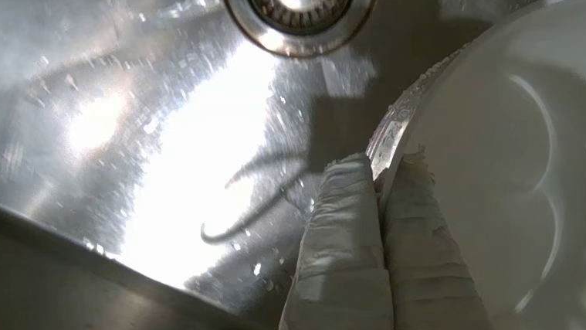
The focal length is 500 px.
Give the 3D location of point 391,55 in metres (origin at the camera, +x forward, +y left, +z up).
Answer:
(0.385, -0.076, 0.084)

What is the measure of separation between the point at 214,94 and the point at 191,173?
0.205ft

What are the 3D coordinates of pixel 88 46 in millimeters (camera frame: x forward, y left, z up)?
(376, 148, 85)

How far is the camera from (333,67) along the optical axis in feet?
1.26

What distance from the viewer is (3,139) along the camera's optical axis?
1.243ft

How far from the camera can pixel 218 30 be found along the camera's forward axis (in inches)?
14.99

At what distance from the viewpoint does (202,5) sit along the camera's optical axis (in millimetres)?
379

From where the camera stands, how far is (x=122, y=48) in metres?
0.38

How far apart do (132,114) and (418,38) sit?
0.23m

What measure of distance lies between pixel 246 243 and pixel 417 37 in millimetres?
208

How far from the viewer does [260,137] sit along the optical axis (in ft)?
1.27

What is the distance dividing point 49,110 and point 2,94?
0.03 meters

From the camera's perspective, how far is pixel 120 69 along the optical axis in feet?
1.24

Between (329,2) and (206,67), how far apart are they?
10.4 centimetres

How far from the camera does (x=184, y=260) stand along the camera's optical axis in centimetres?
39.2

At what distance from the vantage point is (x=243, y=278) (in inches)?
15.55

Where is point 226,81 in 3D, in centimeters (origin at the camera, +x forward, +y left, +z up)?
(38.4, 4.9, 6.2)

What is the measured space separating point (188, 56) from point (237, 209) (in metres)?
0.12
